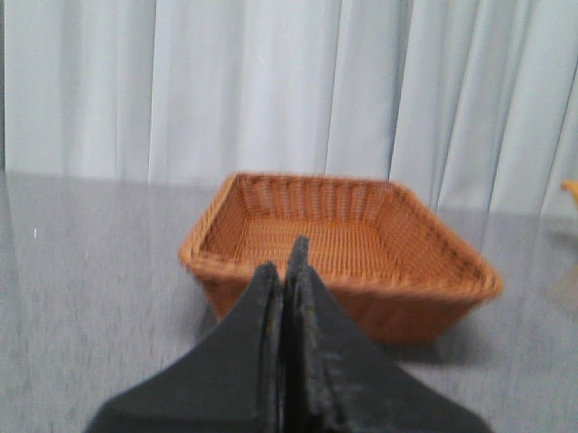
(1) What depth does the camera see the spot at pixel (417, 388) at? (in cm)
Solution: 6.5 centimeters
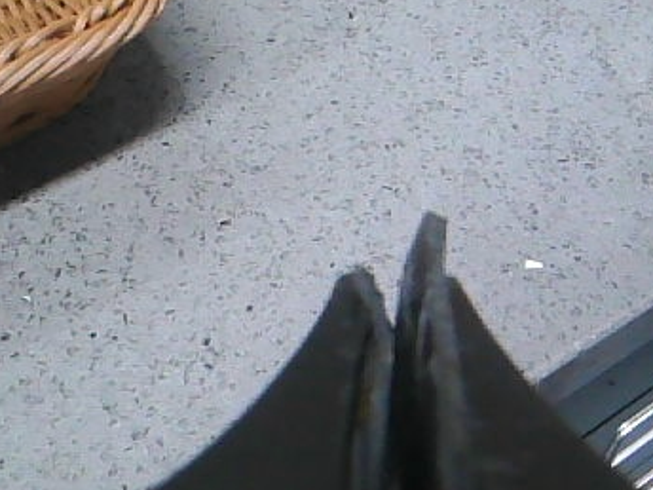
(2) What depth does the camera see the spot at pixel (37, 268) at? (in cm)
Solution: 31.0 centimeters
